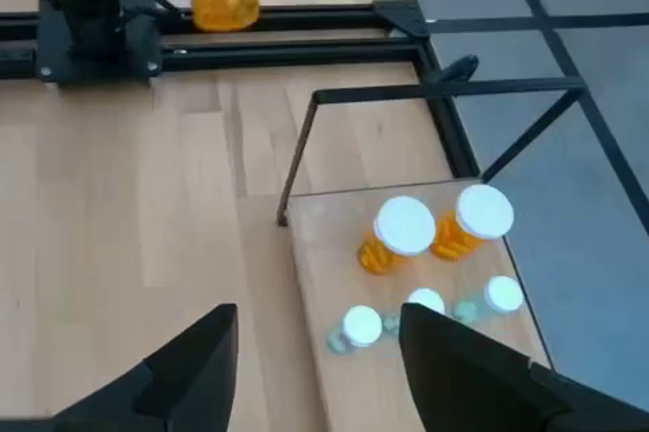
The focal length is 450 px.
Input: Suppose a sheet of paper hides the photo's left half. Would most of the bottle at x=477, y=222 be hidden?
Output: No
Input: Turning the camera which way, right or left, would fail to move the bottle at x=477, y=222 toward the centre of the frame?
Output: Left
